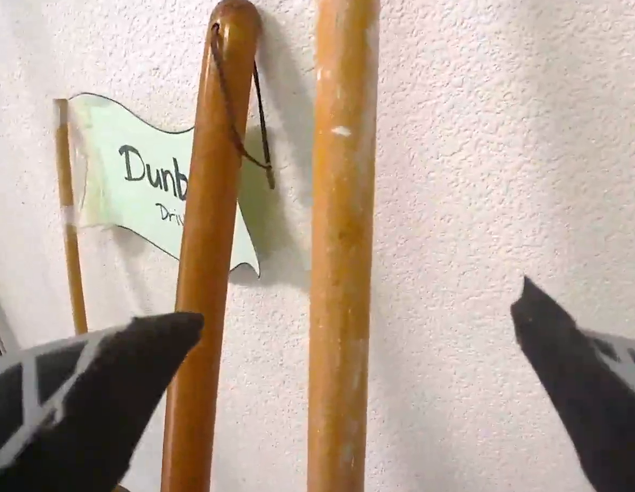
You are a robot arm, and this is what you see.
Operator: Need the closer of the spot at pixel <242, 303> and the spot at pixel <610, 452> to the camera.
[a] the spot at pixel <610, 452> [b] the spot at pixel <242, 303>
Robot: [a]
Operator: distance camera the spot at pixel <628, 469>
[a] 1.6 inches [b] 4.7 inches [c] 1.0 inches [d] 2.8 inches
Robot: [d]
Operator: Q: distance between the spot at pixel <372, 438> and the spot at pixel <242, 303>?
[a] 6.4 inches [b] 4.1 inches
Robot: [a]
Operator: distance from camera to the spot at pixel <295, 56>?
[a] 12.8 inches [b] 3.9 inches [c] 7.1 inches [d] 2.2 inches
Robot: [a]
